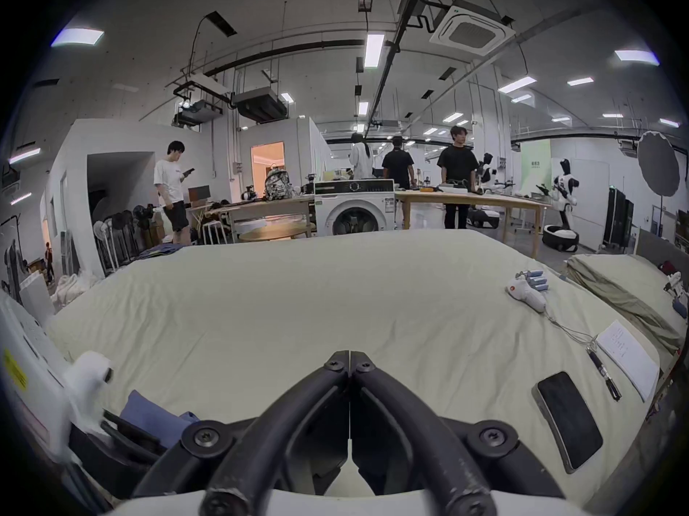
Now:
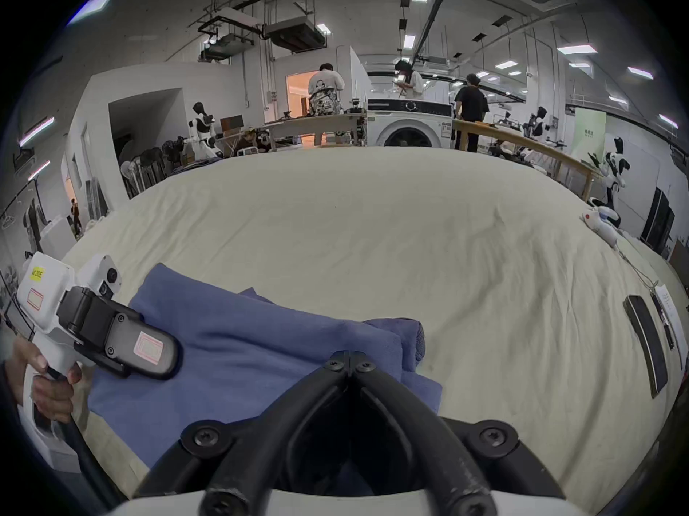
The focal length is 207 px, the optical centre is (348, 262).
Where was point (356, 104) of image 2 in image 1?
[312, 180]
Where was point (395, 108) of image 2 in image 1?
[340, 190]
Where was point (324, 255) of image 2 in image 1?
[241, 387]
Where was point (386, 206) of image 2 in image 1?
[294, 335]
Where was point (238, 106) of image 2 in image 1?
[206, 175]
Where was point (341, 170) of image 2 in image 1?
[273, 284]
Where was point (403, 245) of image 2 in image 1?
[295, 379]
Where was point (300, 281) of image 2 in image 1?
[224, 407]
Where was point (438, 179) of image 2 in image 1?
[354, 287]
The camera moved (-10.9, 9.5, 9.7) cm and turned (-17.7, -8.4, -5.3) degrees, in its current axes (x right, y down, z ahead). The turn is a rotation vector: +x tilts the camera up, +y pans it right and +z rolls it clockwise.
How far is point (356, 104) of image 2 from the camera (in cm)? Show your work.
Same point in image 1: (312, 180)
Lens distortion: too large to triangulate
Estimated depth ≈ 229.2 cm
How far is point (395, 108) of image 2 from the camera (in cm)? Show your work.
Same point in image 1: (340, 190)
Lens distortion: too large to triangulate
Estimated depth ≈ 110.2 cm
